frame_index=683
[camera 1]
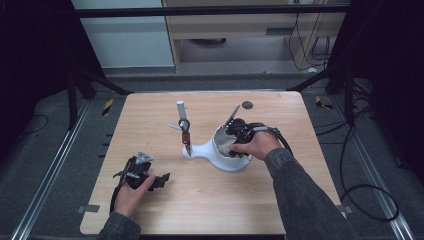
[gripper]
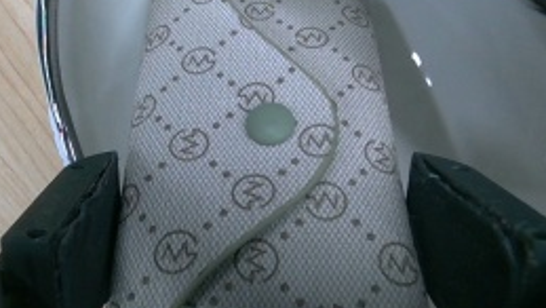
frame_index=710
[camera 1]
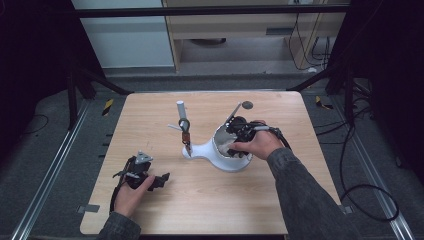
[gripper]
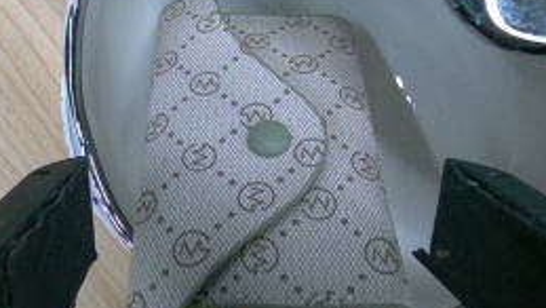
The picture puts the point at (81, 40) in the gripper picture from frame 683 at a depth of 108 millimetres.
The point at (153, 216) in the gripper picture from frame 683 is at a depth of 79 millimetres.
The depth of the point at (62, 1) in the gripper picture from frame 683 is 96 millimetres.
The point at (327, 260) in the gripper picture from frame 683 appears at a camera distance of 76 millimetres.
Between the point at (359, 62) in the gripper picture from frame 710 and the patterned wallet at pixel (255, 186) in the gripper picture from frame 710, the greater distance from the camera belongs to the point at (359, 62) in the gripper picture from frame 710.
